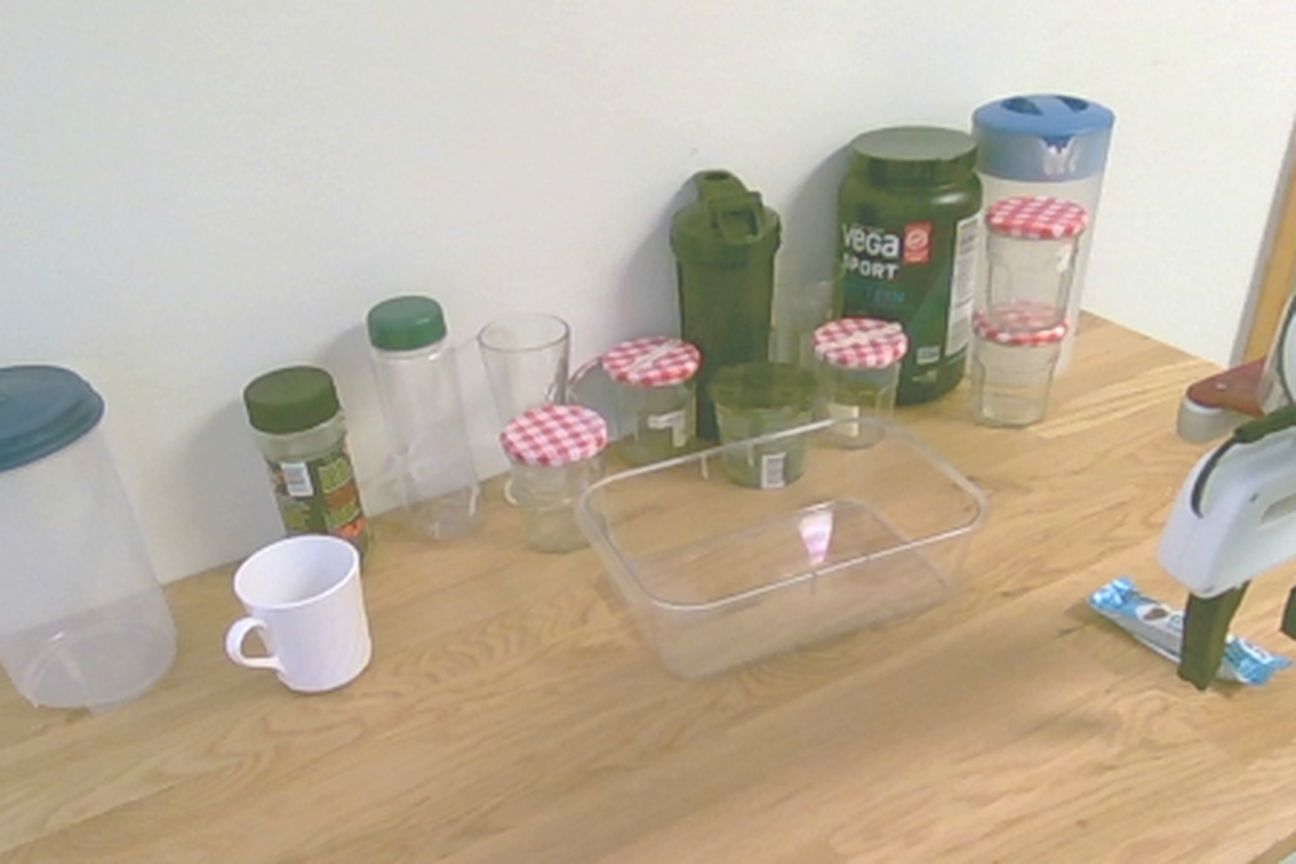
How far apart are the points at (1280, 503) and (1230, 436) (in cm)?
5.6
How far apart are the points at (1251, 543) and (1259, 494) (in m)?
0.035
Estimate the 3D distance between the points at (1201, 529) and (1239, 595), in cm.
7.5
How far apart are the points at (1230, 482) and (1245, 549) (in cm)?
4.5
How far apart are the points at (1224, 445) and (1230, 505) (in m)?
0.031
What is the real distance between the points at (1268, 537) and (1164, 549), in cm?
5.1
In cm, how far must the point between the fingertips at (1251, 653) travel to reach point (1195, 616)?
7.5
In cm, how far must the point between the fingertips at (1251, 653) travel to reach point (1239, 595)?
9.3
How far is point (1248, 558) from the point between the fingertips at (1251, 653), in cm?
13.4
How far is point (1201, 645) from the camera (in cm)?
66.6
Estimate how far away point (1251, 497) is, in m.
0.563
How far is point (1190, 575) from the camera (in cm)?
59.5
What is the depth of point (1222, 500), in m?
0.569
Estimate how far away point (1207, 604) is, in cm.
64.5
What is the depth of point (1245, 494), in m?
0.561
